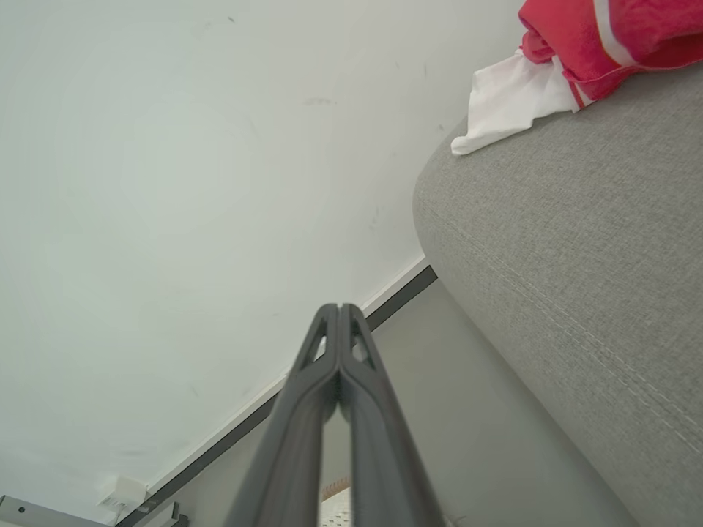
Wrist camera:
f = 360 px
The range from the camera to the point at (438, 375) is 64.5 centimeters.
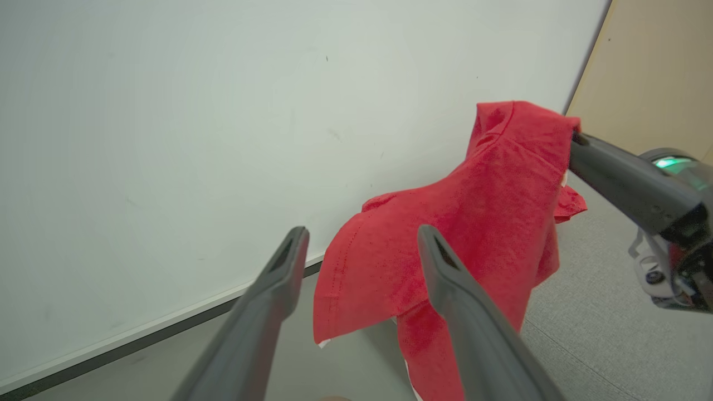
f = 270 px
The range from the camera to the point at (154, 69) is 41.8 centimeters.
